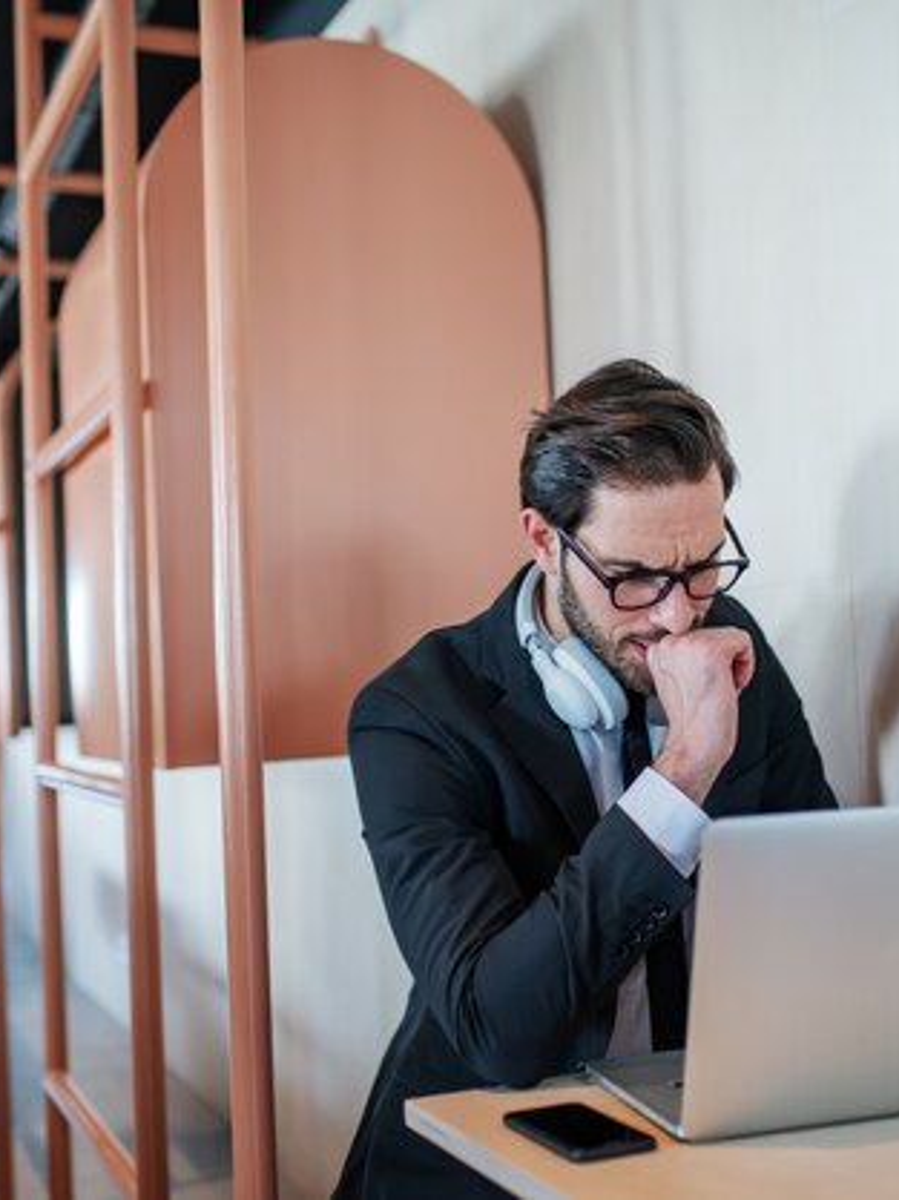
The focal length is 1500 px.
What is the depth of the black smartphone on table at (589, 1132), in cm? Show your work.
Opposite edges: (504, 1115), (656, 1147)
Physical size ~ 12.0 cm
Size in pixels = sqrt((656 - 504)**2 + (1147 - 1115)**2) = 155 px
Distance from the camera = focal length * physical size / size in pixels = 1500 * 12.0 / 155 = 116.1 cm
